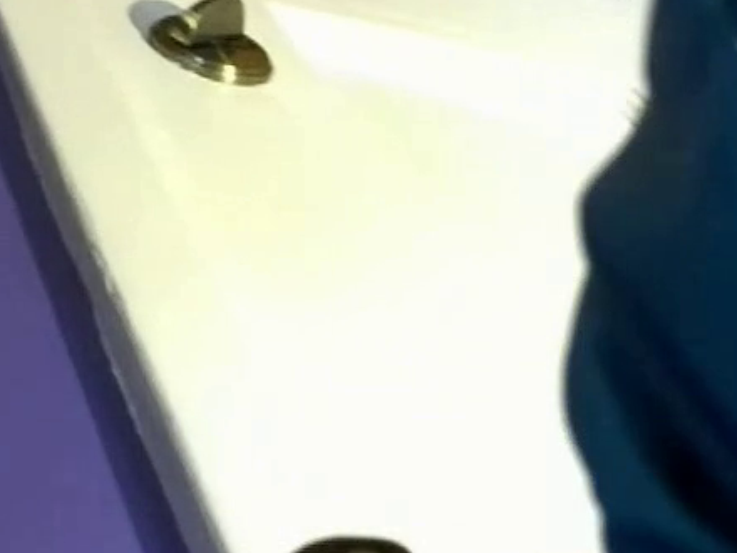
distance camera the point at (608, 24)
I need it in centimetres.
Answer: 103.9 centimetres.
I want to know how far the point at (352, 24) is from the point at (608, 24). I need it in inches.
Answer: 12.7 inches.
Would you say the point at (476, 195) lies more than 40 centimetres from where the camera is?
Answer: Yes.
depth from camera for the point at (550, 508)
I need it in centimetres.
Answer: 44.6 centimetres.
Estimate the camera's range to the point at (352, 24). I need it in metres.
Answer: 0.801 metres.
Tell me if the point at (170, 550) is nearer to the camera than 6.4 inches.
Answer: No.
